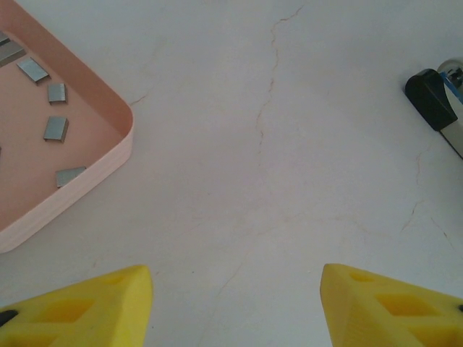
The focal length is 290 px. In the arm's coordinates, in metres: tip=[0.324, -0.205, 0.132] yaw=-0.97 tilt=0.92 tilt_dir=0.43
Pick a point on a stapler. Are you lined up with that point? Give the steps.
Stapler: at (435, 90)
Where the gripper would land, going straight down: (200, 295)
Offset right in the picture ≈ 0.232 m
Offset up in the picture ≈ 0.195 m
Picture right, in the arm's axes = (cos(yaw), sin(yaw)) = (cos(-0.97), sin(-0.97)) = (0.565, -0.825)
Picture up, in the arm's axes = (-sin(yaw), cos(yaw)) = (0.825, 0.565)
Move = offset right × picture right + offset up × picture up = 0.232 × (0.565, -0.825) + 0.195 × (0.825, 0.565) = (0.292, -0.081) m
New position = tip + move = (0.324, -0.205) + (0.292, -0.081) = (0.616, -0.286) m
Distance to move = √(0.292² + (-0.081)²) = 0.303 m
Lined up (within 0.02 m)? 0.303 ≥ 0.02, so no
